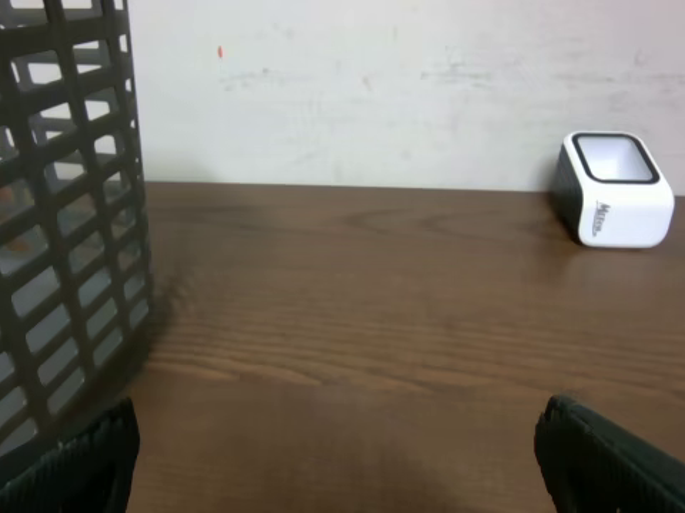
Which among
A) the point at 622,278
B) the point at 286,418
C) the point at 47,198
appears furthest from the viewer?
the point at 622,278

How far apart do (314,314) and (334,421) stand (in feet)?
0.358

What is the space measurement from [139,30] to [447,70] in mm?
373

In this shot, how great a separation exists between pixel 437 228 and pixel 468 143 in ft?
0.442

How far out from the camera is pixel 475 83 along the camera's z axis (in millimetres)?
536

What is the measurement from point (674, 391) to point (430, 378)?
163 millimetres

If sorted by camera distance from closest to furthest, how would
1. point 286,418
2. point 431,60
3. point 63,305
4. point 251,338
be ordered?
1. point 63,305
2. point 286,418
3. point 251,338
4. point 431,60

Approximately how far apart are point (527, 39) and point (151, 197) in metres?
0.483

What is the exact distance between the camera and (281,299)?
401 millimetres

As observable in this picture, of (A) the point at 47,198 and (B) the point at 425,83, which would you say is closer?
(A) the point at 47,198

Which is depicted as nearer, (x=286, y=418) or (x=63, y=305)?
(x=63, y=305)

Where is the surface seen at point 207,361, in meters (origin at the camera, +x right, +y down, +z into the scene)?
(-0.099, 0.077, 0.338)

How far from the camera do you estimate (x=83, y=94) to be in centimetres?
21.3

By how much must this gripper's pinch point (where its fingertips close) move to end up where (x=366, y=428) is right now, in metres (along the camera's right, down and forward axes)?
(0.017, 0.074, 0.195)

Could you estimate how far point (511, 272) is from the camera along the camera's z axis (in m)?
0.437

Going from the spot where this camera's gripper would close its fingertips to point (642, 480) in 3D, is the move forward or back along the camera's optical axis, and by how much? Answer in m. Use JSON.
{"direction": "back", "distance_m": 0.030}

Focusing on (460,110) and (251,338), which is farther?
(460,110)

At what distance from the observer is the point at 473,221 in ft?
1.728

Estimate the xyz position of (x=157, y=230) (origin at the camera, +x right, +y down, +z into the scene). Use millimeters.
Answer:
(-206, -29, 512)

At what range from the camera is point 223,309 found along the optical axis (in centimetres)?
38.9

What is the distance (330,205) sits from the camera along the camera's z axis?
56.2cm

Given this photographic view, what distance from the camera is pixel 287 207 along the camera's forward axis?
558mm

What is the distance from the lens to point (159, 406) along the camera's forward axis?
0.302 metres

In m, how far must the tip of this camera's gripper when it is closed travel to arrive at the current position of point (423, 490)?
0.191

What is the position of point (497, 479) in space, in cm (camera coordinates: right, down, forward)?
(8.7, 12.6, 26.0)

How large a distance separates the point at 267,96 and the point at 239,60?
5.3 cm

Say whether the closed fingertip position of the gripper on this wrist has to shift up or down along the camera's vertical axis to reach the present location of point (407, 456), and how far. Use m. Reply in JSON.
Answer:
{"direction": "down", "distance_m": 0.084}
